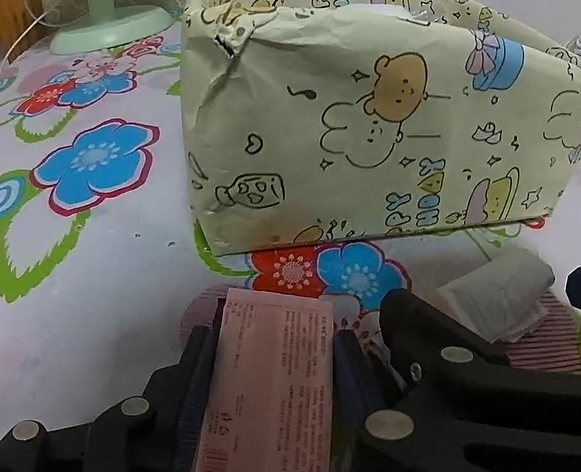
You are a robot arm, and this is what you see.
Depth reading at the point at (466, 339)? Roughly is fine. -> I'd say 77 mm.
Depth reading at the point at (272, 232)? Roughly is fine. -> I'd say 144 mm.
Depth reading at the point at (93, 221)? Roughly is fine. -> I'd say 163 mm.
